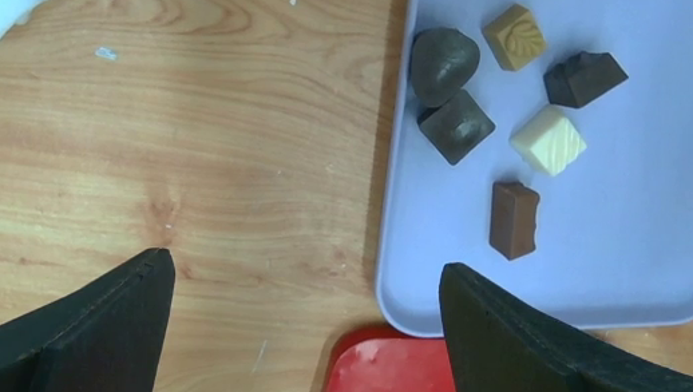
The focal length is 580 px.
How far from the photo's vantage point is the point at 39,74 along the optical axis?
0.771ft

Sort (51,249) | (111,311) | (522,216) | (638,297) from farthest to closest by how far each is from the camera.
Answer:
1. (638,297)
2. (522,216)
3. (51,249)
4. (111,311)

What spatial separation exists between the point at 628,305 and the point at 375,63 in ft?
0.716

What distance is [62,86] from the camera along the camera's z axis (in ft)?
0.784

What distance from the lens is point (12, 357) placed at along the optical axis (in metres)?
0.075

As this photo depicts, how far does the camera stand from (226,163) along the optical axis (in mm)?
269

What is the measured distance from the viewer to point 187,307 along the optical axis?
292 mm

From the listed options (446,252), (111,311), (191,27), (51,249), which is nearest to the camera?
(111,311)

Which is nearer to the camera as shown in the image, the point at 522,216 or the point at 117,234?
the point at 117,234

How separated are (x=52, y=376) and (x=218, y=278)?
0.215 metres

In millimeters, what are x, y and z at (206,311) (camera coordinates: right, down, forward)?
(-73, 60, 296)

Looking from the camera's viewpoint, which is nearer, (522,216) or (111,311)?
(111,311)

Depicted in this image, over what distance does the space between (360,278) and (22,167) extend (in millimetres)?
174

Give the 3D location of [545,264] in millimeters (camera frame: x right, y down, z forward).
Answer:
(111, 38, 331)

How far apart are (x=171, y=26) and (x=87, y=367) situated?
184 millimetres

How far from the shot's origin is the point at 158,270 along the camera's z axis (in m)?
0.133

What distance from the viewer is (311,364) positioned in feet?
1.062

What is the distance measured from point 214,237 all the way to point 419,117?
0.377 feet

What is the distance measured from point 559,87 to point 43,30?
22.9cm

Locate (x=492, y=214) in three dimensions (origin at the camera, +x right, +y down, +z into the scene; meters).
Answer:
(0.076, 0.010, 0.307)

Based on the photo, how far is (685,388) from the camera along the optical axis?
7.4 centimetres

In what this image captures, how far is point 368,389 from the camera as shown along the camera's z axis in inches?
13.18

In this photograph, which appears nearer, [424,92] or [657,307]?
[424,92]
